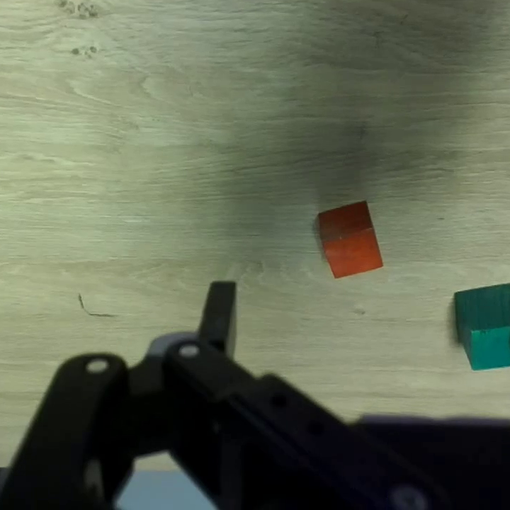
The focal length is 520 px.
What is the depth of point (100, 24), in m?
0.333
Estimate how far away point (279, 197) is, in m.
0.406
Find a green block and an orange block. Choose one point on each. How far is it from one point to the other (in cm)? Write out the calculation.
Green block: pixel (485, 305), depth ≈ 44.4 cm
Orange block: pixel (346, 227), depth ≈ 40.5 cm
Difference across the image ≈ 14.0 cm
Depth difference = 44.4 − 40.5 = 3.9 cm
Straight-line distance = √(difference across the image² + depth difference²) = √(14.0² + 3.9²) = 14.5 cm
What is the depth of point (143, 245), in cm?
43.3
